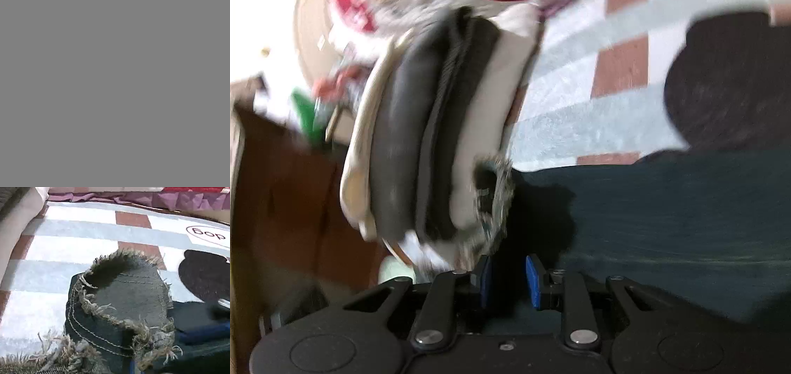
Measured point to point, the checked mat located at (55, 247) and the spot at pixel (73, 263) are forty-seven millimetres apart.
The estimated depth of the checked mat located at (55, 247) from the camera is three hundred forty-five millimetres.
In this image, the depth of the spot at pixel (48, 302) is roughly two hundred sixty millimetres.
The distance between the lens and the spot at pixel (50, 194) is five hundred two millimetres.
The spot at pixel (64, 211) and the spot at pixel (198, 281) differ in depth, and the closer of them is the spot at pixel (198, 281).
